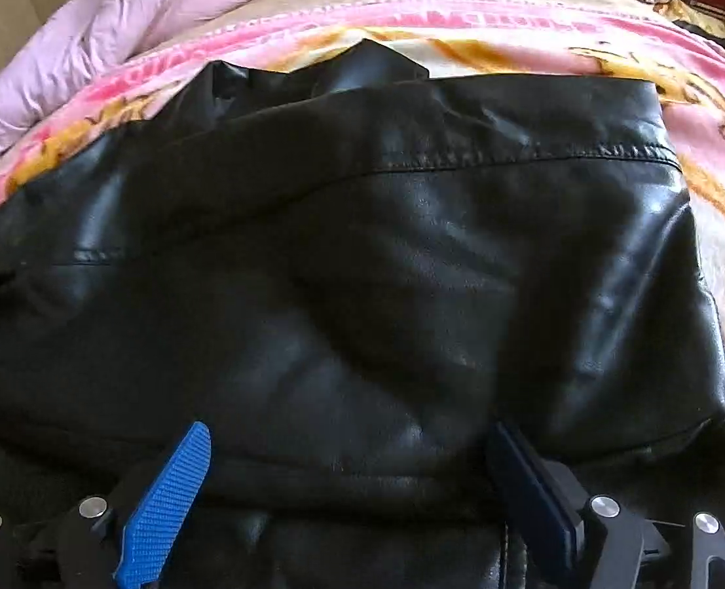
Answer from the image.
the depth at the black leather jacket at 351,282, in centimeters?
It's 13 cm away.

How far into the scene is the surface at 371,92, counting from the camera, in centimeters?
Estimated at 16 cm.

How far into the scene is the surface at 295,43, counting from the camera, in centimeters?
Its depth is about 35 cm.

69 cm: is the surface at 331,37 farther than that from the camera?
No.

